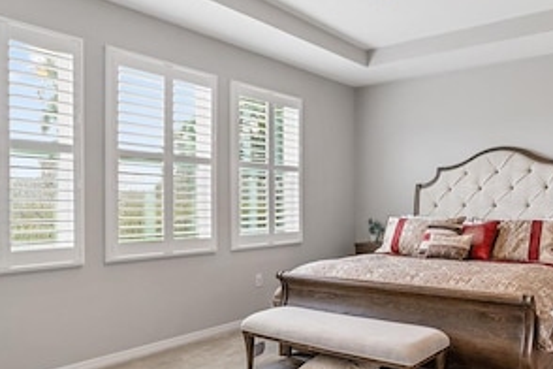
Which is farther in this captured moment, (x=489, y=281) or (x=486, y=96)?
(x=486, y=96)

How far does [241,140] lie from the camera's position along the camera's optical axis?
4.92m

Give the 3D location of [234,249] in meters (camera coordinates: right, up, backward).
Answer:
(-0.34, -0.62, -4.81)

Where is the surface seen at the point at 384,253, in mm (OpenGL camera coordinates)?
(1077, -673, -4639)

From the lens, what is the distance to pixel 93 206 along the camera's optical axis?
397cm

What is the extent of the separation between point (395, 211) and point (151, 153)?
9.30 ft

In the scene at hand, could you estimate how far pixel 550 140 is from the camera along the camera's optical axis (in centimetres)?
440

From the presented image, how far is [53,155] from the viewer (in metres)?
3.80

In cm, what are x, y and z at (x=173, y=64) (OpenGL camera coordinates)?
(-78, 99, -444)

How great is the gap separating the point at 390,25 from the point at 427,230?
1.95 meters

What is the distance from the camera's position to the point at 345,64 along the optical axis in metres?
5.20

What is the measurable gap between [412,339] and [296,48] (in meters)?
3.16

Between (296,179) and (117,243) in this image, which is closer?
(117,243)

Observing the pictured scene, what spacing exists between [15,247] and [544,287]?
3.37 metres

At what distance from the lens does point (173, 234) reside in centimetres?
440

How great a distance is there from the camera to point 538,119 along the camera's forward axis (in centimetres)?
448

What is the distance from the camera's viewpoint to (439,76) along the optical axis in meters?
5.31

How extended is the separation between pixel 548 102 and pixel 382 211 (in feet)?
7.56

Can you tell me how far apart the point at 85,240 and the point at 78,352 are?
78 centimetres

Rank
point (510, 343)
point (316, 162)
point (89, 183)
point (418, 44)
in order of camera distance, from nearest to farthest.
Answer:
point (510, 343)
point (89, 183)
point (418, 44)
point (316, 162)

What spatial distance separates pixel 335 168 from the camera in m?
5.91

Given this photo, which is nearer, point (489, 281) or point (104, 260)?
point (489, 281)

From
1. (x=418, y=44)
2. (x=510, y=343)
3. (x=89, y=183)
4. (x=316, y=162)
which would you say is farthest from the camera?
(x=316, y=162)
